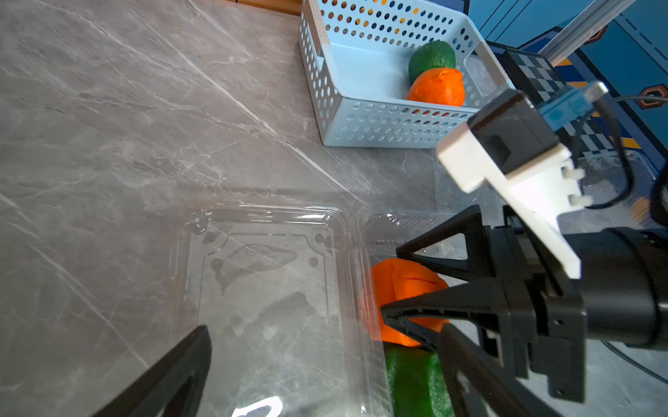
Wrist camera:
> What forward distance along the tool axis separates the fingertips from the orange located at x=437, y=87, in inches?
Along the gripper's pointing direction, the orange located at x=437, y=87 lies ahead of the fingertips by 11.2 inches.
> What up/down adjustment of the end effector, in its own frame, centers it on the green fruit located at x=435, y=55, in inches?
The gripper's vertical error to the green fruit located at x=435, y=55, expressed in its own frame, is 4.6 inches up.
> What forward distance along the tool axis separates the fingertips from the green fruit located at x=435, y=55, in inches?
Along the gripper's pointing direction, the green fruit located at x=435, y=55 lies ahead of the fingertips by 13.8 inches.
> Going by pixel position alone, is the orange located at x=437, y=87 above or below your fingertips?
In the photo, the orange located at x=437, y=87 is above the fingertips.
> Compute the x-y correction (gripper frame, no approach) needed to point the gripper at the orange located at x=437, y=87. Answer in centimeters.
The alignment correction needed for the orange located at x=437, y=87 in the gripper frame is 14.7 centimeters right and 7.9 centimeters up.
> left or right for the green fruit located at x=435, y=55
To line up with the green fruit located at x=435, y=55, the gripper must shift right.
